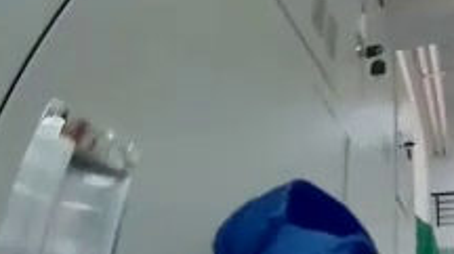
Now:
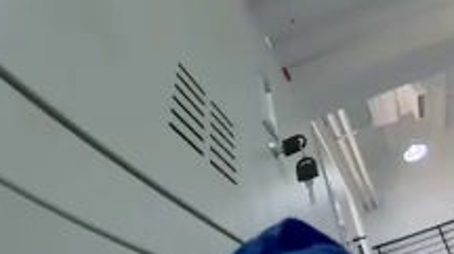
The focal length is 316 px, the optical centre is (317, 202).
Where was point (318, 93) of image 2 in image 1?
[411, 24]
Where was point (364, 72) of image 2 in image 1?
out of view
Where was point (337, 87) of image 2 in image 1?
[433, 20]
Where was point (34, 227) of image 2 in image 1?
[273, 41]
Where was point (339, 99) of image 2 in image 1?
[432, 34]
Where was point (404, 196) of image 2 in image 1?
out of view
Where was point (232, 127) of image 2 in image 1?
[337, 30]
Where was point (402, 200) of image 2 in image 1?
out of view
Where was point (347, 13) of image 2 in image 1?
out of view
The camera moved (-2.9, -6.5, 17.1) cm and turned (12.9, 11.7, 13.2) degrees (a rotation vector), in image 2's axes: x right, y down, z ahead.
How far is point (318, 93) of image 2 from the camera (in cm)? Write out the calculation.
Same point in image 1: (411, 24)
Lens distortion: too large to triangulate
Depth by eye ≈ 172.3 cm
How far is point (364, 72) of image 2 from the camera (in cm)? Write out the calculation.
Same point in image 1: out of view, so can't triangulate
Depth by eye ≈ 165.6 cm
